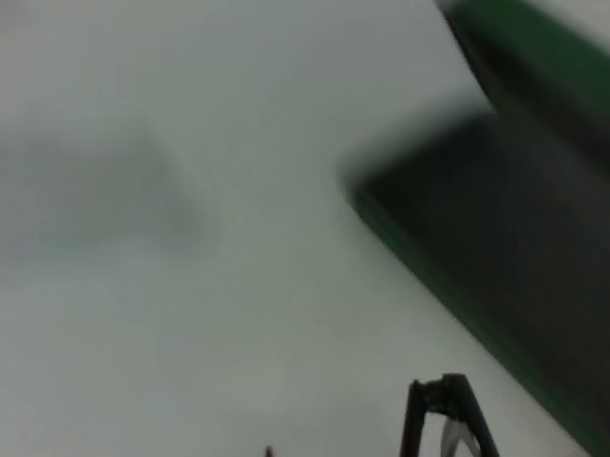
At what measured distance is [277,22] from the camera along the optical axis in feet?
1.42

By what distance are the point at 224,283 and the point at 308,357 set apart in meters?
0.04

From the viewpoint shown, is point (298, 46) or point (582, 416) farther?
point (298, 46)

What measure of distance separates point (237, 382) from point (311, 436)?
1.30 inches

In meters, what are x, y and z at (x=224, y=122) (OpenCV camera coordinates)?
(-0.033, -0.043, 0.403)

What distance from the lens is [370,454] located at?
319mm

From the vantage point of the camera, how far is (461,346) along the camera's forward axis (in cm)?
33.5

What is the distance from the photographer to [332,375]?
0.34 meters

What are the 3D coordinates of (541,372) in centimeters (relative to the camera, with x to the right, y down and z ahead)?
(7.3, 4.5, 31.2)

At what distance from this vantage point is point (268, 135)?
395mm

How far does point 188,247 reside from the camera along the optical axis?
0.37 meters

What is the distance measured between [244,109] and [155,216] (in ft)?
0.20

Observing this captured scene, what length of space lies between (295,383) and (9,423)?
0.10m

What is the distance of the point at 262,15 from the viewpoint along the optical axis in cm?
43.5

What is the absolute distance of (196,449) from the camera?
324 millimetres
